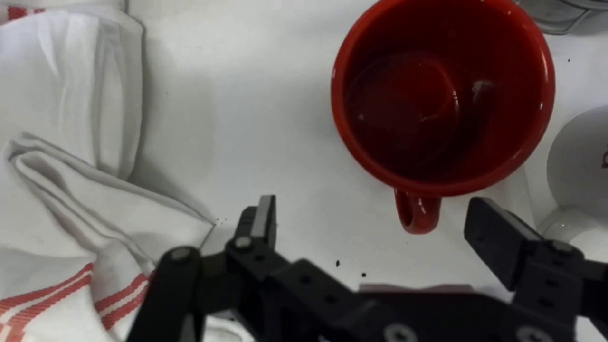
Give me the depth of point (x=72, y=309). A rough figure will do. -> 19 cm
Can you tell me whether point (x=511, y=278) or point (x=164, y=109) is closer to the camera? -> point (x=511, y=278)
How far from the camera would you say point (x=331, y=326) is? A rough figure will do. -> 8 cm
